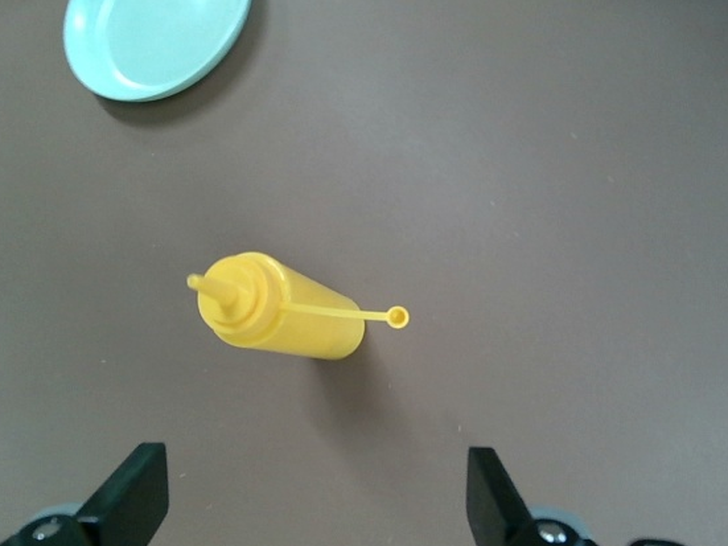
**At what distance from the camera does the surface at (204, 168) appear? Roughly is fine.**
17in.

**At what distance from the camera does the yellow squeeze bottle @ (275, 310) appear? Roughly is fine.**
9in.

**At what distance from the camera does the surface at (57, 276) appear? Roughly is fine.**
18in.

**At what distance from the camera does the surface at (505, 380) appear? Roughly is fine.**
13in.

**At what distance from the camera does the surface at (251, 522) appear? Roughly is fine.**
14in.

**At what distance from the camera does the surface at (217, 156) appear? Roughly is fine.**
17in.

